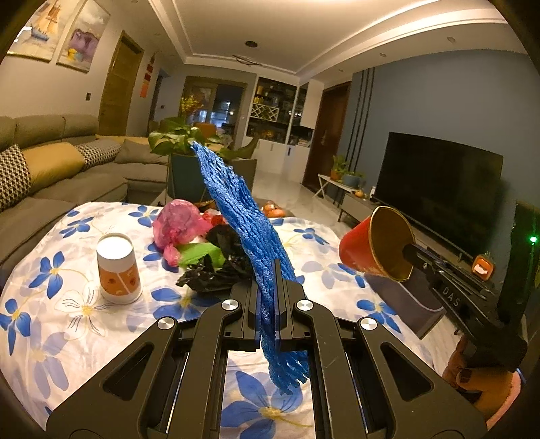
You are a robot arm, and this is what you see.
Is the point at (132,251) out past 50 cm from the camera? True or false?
false
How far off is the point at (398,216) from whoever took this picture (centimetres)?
Estimated at 19.0 cm.
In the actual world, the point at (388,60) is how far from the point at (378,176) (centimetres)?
My estimate is 178.2 cm.
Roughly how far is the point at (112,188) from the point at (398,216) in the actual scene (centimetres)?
Straight line: 150.9 cm.
